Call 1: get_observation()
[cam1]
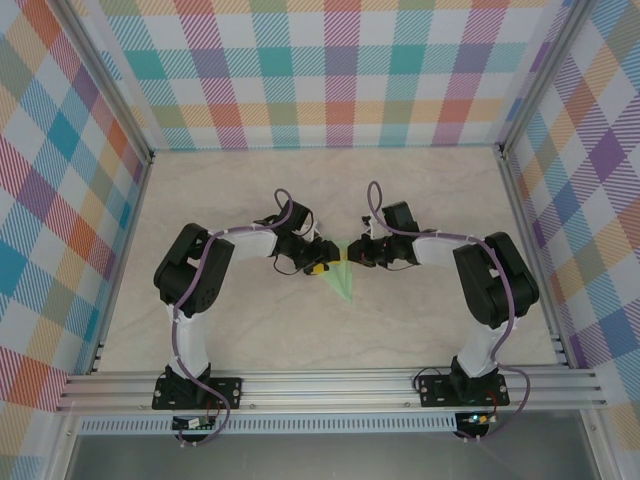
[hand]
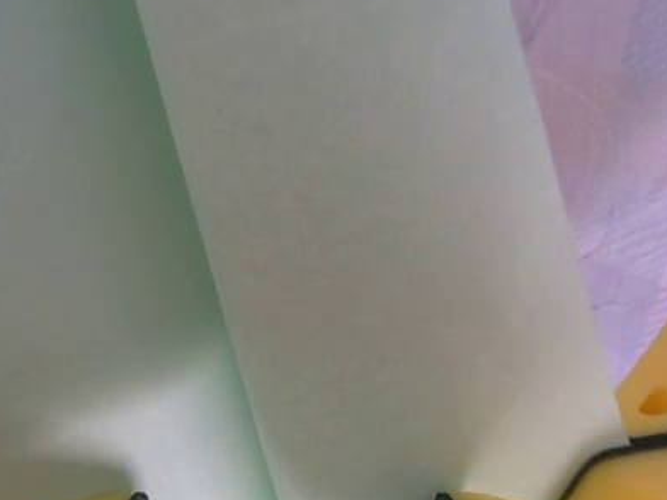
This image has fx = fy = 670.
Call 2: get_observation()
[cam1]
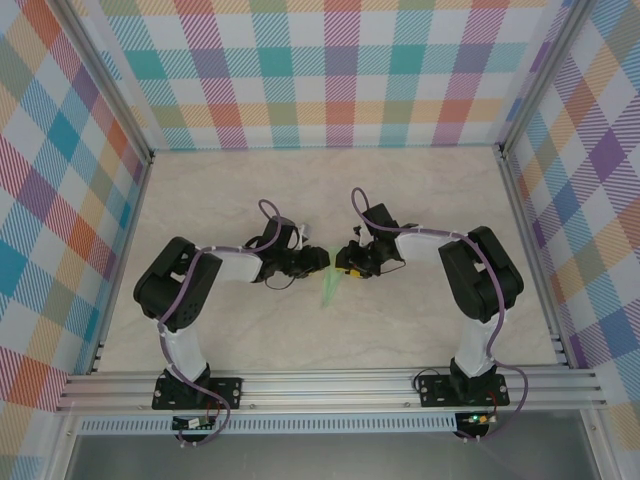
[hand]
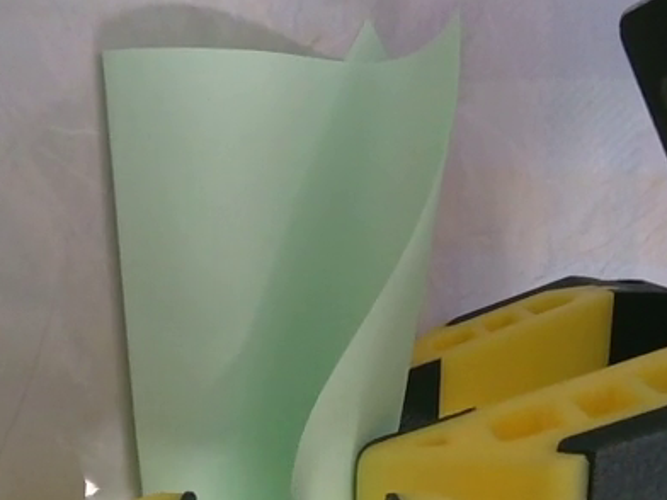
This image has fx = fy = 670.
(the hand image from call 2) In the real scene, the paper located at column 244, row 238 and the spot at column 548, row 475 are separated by fifty-eight millimetres, point to point.
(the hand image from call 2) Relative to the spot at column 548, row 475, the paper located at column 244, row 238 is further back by twenty-three millimetres.
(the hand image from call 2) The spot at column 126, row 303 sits ninety-six millimetres from the camera.
